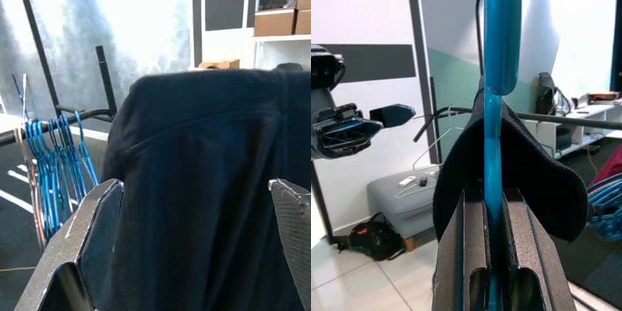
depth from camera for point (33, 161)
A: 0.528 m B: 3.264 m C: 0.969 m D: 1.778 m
A
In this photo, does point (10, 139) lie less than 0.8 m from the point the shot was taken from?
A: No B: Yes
B
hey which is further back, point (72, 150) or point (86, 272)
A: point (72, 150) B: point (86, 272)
A
